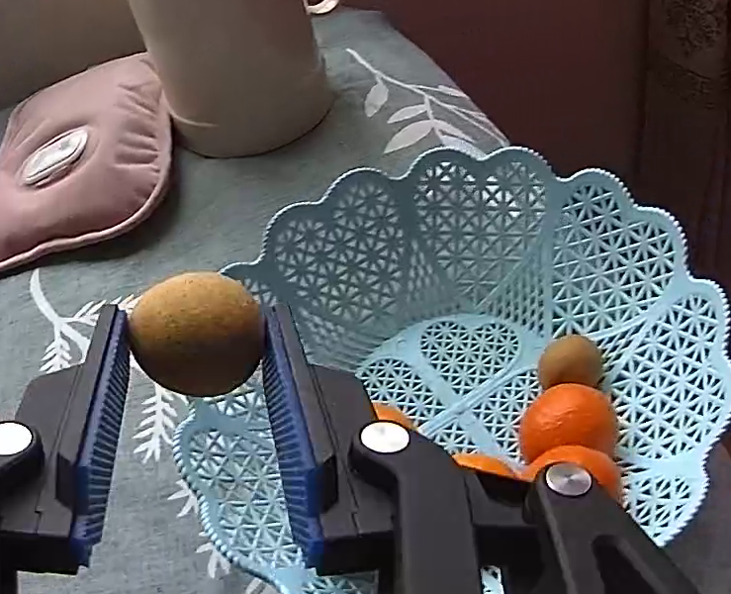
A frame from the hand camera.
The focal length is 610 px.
quick check: the brown fruit at pixel (x=195, y=334) or the blue basket at pixel (x=485, y=257) closer to cam?
Answer: The brown fruit
What's the 3D distance the brown fruit at pixel (x=195, y=334) to the surface at (x=137, y=443)?
Answer: 188 millimetres
In the actual world, the blue basket at pixel (x=485, y=257) is how far from the surface at (x=3, y=144)?
Answer: 413 millimetres
How much distance separates the camera from the surface at (x=379, y=505)?
Answer: 81 millimetres
Can you tell how far the surface at (x=211, y=437) is from the camera?
Answer: 226 millimetres
